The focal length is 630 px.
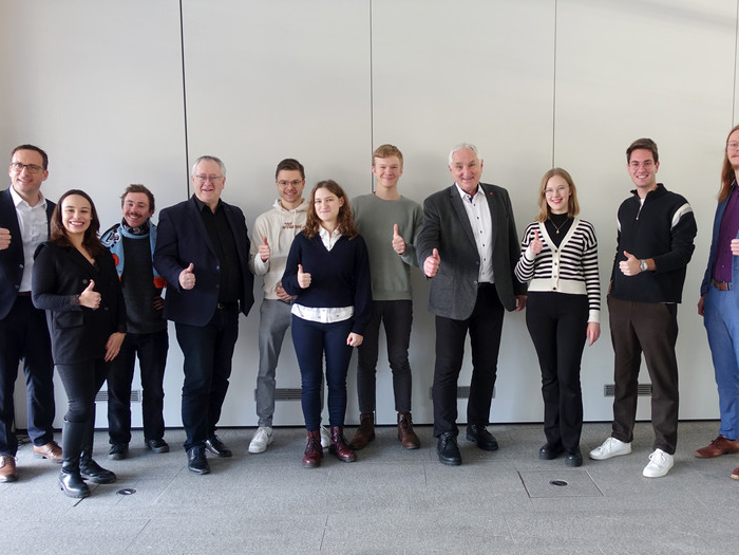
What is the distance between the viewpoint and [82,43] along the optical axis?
446cm

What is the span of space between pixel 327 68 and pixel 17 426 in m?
3.35

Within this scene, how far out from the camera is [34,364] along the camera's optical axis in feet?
12.6

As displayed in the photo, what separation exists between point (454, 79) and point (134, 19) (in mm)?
2178

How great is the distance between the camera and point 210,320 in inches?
145

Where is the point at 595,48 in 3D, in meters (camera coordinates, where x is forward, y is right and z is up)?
(4.30, 1.58, 1.59)

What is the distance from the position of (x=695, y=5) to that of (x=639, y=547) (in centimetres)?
364

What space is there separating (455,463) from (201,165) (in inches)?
90.0

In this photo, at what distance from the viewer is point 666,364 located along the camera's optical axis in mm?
3417

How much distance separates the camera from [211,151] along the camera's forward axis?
4.48 m

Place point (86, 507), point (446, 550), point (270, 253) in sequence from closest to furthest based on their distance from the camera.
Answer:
point (446, 550), point (86, 507), point (270, 253)

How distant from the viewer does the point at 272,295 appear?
4.07 meters

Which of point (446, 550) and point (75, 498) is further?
point (75, 498)

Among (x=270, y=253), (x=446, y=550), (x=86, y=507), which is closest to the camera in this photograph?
(x=446, y=550)

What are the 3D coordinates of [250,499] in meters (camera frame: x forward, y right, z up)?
(3.29, -0.61, -1.15)

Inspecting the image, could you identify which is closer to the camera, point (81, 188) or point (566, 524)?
point (566, 524)

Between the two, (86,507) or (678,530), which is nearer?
(678,530)

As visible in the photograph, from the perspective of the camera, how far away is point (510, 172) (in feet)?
14.3

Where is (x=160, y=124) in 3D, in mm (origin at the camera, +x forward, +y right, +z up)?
(4469, -1405, 1037)

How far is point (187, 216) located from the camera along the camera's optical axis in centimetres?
375

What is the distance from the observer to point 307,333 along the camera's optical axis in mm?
3682

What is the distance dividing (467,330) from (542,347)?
0.47m

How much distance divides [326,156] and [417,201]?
27.5 inches
